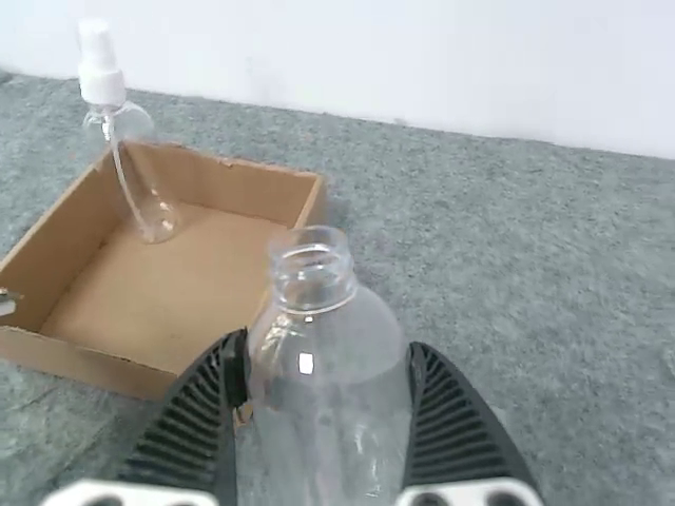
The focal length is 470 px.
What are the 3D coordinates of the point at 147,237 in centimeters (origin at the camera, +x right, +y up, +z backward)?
(-13.8, 1.1, -32.8)

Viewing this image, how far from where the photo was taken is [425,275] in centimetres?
31.7

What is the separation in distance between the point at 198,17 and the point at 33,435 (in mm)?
331

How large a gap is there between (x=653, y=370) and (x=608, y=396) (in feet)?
0.113

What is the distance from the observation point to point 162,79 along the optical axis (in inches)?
17.46

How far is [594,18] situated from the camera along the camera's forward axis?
33.3 centimetres

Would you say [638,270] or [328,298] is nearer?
[328,298]

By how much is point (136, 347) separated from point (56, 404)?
4.9 cm

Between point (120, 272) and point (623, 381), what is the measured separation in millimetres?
313

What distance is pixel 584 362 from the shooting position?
278mm

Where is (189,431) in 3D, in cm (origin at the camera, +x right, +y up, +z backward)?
(-3.1, -3.5, -9.4)

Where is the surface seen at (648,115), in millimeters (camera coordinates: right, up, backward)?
(234, 108, -372)

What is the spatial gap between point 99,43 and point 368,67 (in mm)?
208

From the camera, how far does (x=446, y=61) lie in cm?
37.5

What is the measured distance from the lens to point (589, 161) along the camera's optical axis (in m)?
0.386

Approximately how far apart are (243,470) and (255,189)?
17.7 centimetres

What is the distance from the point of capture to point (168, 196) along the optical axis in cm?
34.6

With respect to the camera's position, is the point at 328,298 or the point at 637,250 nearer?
the point at 328,298

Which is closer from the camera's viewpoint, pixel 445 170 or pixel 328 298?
pixel 328 298

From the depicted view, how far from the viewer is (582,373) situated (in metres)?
0.275

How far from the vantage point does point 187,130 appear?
1.336ft
